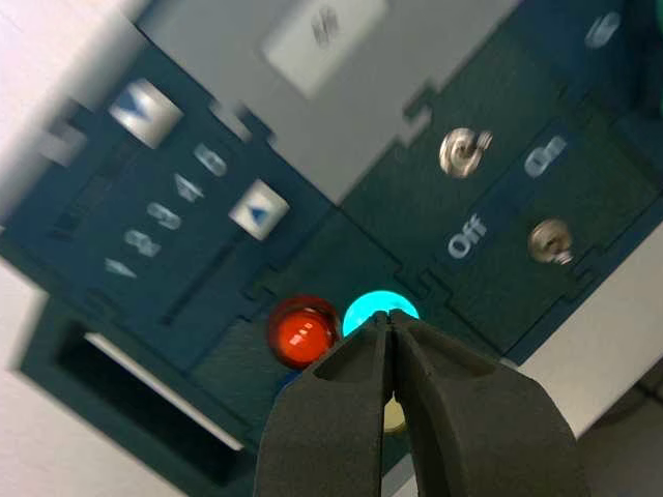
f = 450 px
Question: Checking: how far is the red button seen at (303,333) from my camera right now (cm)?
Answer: Roughly 18.5 cm.

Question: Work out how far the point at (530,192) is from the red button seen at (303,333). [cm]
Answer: Just about 11.2 cm.

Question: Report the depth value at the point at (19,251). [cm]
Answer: I'd estimate 19.1 cm.

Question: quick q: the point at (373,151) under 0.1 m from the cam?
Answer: No

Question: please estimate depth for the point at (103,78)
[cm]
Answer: Close to 18.0 cm.

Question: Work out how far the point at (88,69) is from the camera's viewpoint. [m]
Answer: Roughly 0.181 m from the viewpoint.

